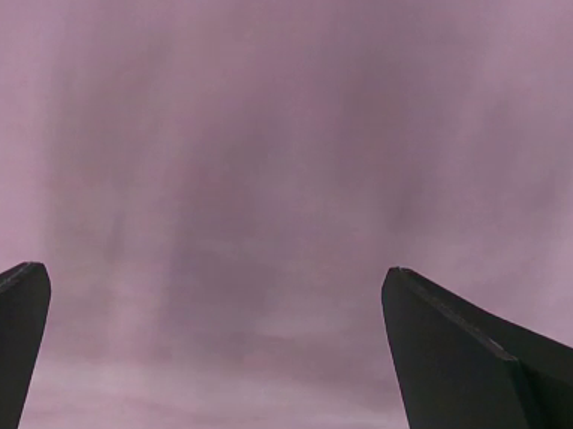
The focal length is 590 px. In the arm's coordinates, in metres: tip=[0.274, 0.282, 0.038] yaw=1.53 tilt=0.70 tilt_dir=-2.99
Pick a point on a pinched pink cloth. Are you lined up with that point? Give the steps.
Pinched pink cloth: at (225, 85)
Where the gripper would land if it went straight down: (226, 256)
Offset right in the picture: about -0.001 m
Offset up in the picture: about 0.049 m
Picture right, in the arm's axes = (cos(yaw), sin(yaw)) = (cos(1.53), sin(1.53)) = (0.041, 0.999)
Picture up, in the arm's axes = (-sin(yaw), cos(yaw)) = (-0.999, 0.041)
Move = offset right * picture right + offset up * picture up = -0.001 * (0.041, 0.999) + 0.049 * (-0.999, 0.041) = (-0.049, 0.001) m
Goal = tip + move = (0.274, 0.282) + (-0.049, 0.001) = (0.225, 0.283) m
Distance to move = sqrt((-0.049)^2 + 0.001^2) = 0.049 m
Lined up (within 0.02 m)? 0.049 >= 0.02, so no
